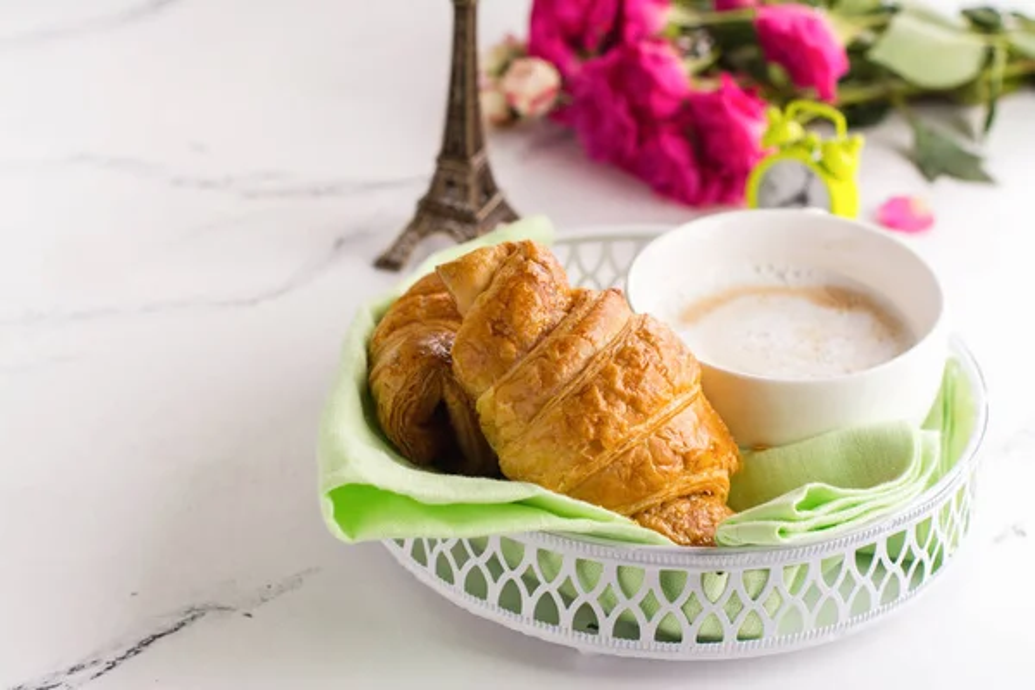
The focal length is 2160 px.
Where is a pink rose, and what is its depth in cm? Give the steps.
Position in the image: (727, 138)
Endpoints: (727, 202), (728, 75)
Size in the image = √((728 - 727)² + (202 - 75)²) = 127 px
Actual size ≈ 5.5 cm
Distance = focal length × actual size / size in the image = 2160 × 5.5 / 127 = 93.5 cm
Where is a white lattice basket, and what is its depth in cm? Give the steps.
Position in the image: (701, 577)
Endpoints: (401, 561), (959, 545)
Size in the image = √((959 - 401)² + (561 - 545)²) = 558 px
Actual size ≈ 17.0 cm
Distance = focal length × actual size / size in the image = 2160 × 17.0 / 558 = 65.8 cm
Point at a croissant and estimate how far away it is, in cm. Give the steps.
Position in the image: (587, 394)
Endpoints: (449, 263), (721, 518)
Size in the image = √((721 - 449)² + (518 - 263)²) = 373 px
Actual size ≈ 11.4 cm
Distance = focal length × actual size / size in the image = 2160 × 11.4 / 373 = 66.0 cm
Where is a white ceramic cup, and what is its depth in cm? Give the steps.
Position in the image: (802, 250)
Endpoints: (647, 247), (940, 382)
Size in the image = √((940 - 647)² + (382 - 247)²) = 323 px
Actual size ≈ 11.4 cm
Distance = focal length × actual size / size in the image = 2160 × 11.4 / 323 = 76.2 cm
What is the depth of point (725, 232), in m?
0.792
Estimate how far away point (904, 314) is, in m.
0.766
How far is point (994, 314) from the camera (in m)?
0.872
